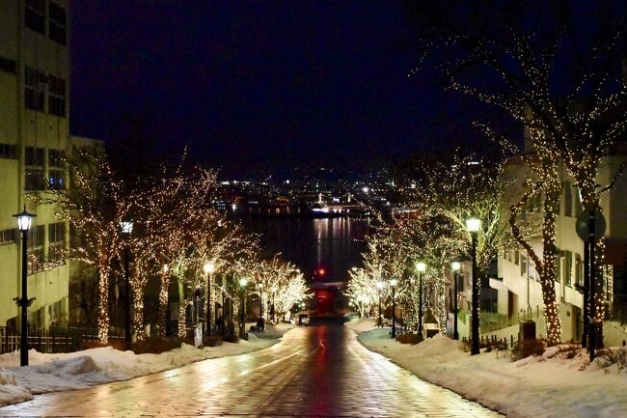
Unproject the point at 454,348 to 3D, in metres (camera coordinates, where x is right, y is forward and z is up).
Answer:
(5.44, 30.72, -5.38)

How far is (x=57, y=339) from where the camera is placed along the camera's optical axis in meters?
33.1

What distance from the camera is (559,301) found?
3834 cm

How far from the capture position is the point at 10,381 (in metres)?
15.9

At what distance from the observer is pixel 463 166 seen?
149 feet

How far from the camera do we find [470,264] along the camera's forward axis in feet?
212

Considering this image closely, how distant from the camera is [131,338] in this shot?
3144 centimetres

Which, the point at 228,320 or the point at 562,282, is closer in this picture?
the point at 562,282

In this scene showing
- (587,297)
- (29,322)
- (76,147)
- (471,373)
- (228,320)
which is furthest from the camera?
(228,320)

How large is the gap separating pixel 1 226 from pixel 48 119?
8174mm

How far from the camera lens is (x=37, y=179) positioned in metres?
37.7

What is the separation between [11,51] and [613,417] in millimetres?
30524

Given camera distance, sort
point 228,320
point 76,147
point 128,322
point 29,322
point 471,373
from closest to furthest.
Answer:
point 471,373 → point 128,322 → point 29,322 → point 76,147 → point 228,320

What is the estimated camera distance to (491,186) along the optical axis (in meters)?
42.8

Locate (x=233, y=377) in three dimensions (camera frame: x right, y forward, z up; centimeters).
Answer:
(-203, 2038, -431)

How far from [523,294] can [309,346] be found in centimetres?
1325

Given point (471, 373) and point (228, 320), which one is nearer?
point (471, 373)

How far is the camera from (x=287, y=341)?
5612 cm

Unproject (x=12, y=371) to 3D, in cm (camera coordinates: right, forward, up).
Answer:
(-686, 1817, -369)

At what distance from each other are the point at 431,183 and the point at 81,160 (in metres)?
19.3

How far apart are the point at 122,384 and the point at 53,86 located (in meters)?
25.4

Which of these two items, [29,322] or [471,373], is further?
[29,322]

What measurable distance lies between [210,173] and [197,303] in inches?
894
